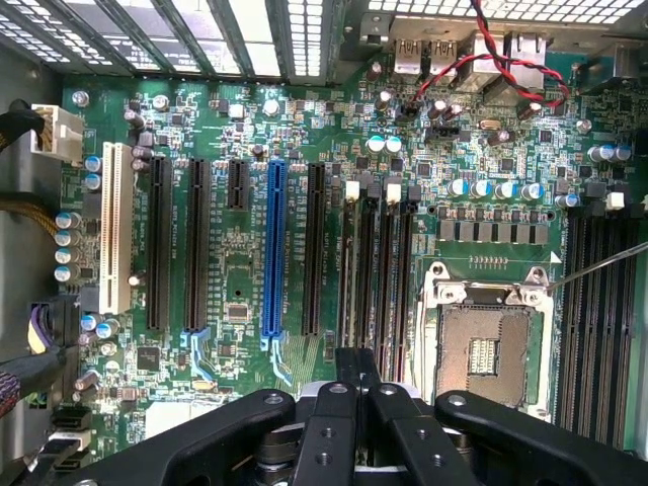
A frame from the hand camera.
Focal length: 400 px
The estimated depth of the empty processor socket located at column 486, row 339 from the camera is 218 mm.
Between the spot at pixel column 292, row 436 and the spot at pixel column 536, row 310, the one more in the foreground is the spot at pixel column 292, row 436.
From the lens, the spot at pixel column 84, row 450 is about 214 mm away.
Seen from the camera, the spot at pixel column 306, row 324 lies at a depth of 210 mm.
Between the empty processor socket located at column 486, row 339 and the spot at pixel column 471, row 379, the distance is 23 mm.
